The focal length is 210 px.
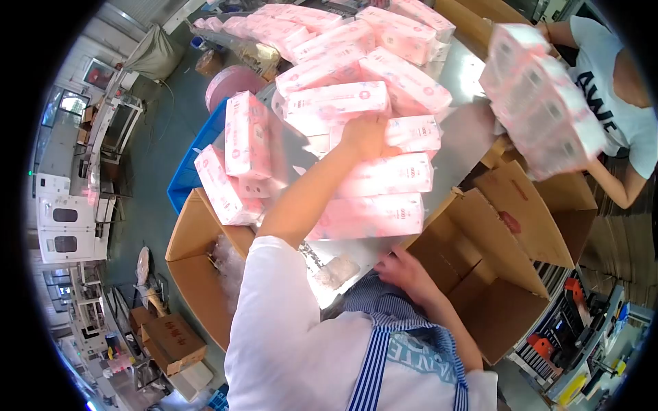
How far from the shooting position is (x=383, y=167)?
0.430 m

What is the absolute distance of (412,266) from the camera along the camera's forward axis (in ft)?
1.240

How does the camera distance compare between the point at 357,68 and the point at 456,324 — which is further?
the point at 357,68

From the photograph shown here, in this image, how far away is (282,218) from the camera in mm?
292

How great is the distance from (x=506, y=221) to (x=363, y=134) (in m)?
0.608

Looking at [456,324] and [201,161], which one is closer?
[456,324]

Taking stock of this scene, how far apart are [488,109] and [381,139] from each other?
0.418 meters

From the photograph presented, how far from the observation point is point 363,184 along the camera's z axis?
1.430 ft

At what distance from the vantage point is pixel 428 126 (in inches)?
16.57

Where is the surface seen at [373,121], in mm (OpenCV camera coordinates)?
(51, -193, 408)

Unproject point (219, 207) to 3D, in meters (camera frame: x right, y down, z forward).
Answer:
(-0.340, -0.016, 0.484)

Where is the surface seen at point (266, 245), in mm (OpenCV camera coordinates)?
(-107, 42, 257)

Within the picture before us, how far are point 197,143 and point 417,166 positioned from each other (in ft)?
4.281

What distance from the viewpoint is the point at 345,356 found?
0.202 m

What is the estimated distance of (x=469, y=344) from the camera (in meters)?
0.298

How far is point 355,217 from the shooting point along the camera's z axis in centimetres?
43.5

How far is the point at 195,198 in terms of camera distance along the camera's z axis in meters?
0.541

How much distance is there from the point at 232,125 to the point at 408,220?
0.523 meters

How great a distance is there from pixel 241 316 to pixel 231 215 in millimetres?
368

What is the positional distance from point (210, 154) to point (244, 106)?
0.554 ft
